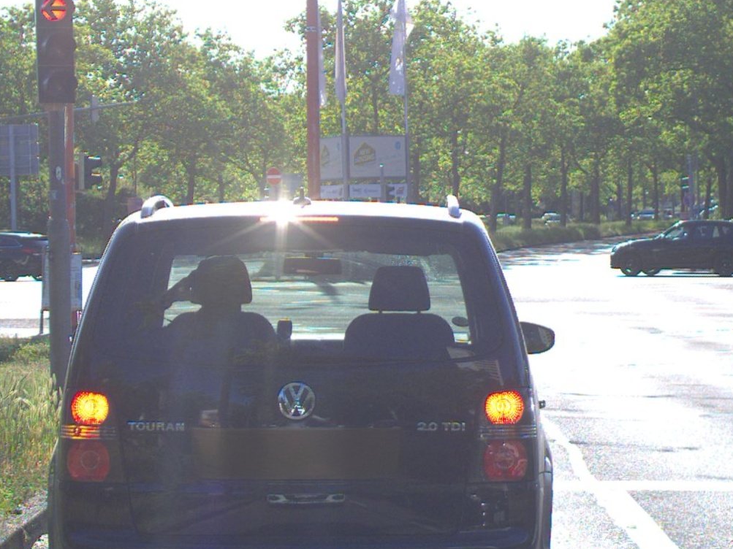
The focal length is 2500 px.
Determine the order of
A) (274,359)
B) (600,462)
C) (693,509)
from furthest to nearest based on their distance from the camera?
(600,462), (693,509), (274,359)

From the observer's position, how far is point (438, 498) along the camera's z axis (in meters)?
7.98

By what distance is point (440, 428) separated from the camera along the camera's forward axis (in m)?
8.04

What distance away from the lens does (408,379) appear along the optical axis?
8.07 metres

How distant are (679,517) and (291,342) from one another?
13.7ft

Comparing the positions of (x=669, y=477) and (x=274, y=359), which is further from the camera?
(x=669, y=477)

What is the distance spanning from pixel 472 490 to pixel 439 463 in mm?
135

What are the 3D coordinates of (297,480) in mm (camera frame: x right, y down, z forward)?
(-221, 657, 8052)

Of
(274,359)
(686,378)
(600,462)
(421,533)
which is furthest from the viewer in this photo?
(686,378)

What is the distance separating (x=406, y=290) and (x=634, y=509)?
6167 millimetres

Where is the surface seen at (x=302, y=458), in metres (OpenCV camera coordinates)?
(-0.20, 0.58, 8.01)

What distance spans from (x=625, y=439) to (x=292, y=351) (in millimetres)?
9090

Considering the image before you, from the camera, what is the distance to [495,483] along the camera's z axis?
26.4 feet

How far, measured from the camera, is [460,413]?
8.06 m

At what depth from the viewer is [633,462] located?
16.7m

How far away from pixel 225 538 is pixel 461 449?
0.80 meters

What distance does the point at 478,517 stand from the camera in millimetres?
7979

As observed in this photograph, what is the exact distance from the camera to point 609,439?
18.7 meters

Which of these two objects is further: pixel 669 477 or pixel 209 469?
pixel 669 477

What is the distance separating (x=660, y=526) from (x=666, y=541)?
635mm

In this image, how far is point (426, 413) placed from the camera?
26.0 feet

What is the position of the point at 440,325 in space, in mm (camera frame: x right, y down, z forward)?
(237, 162, 8039)
